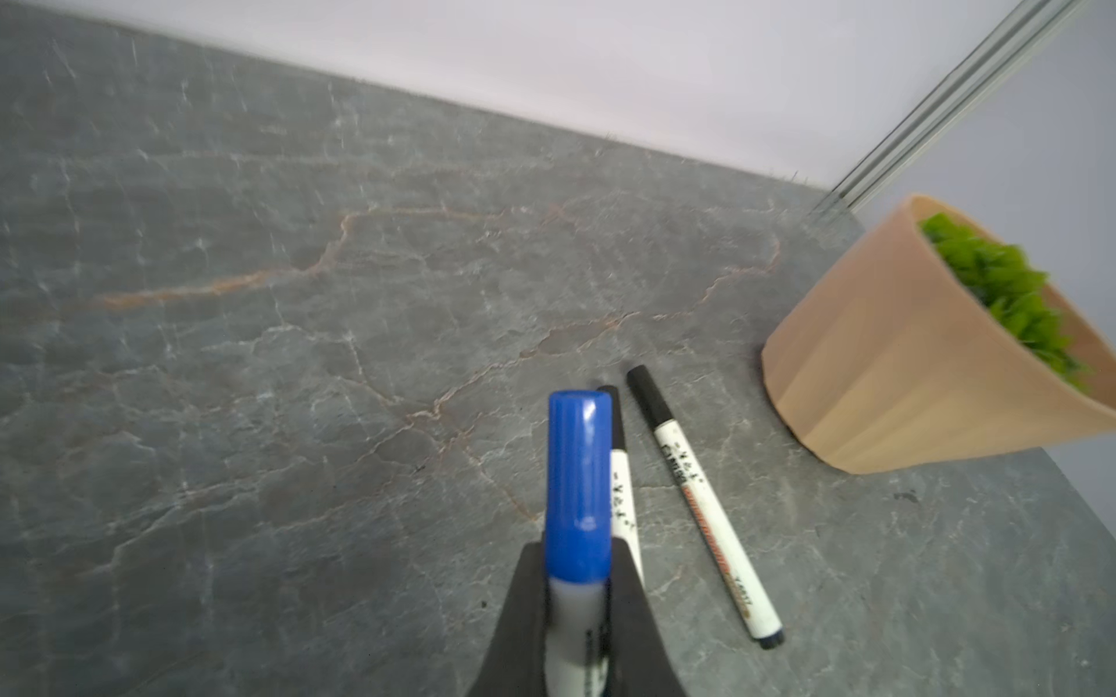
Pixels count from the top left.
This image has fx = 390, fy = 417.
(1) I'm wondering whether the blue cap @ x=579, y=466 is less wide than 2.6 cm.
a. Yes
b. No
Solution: a
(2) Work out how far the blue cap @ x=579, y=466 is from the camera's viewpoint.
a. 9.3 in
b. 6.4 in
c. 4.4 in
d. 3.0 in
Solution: d
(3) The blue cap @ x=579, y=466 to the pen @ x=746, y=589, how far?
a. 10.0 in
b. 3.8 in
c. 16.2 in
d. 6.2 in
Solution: d
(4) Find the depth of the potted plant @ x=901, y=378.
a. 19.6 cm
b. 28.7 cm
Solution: a
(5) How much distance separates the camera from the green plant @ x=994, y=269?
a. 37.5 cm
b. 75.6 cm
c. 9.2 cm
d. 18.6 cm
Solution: d
